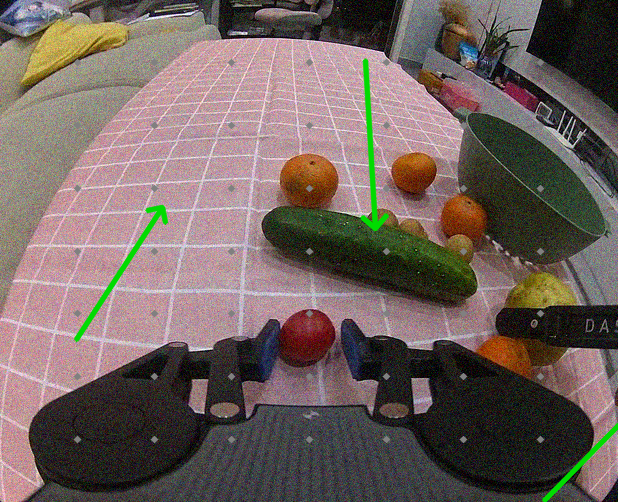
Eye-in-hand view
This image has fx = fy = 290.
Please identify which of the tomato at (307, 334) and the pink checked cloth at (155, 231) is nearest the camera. The tomato.
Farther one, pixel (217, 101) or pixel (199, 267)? Pixel (217, 101).
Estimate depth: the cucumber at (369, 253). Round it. Approximately 0.18 m.
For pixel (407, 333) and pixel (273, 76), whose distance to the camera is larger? Pixel (273, 76).
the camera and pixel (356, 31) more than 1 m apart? Yes.
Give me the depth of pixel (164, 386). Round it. Approximately 0.06 m.
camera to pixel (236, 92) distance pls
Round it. Approximately 0.39 m.
